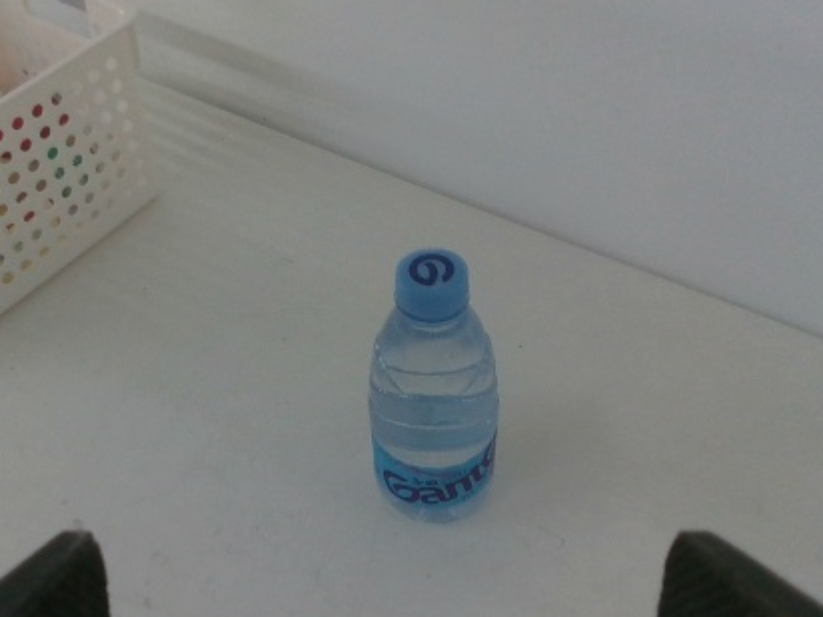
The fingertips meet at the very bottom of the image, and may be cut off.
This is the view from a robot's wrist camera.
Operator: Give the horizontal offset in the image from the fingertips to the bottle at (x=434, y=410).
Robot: Right 4.0 cm
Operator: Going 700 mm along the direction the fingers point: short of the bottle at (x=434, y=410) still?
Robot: No
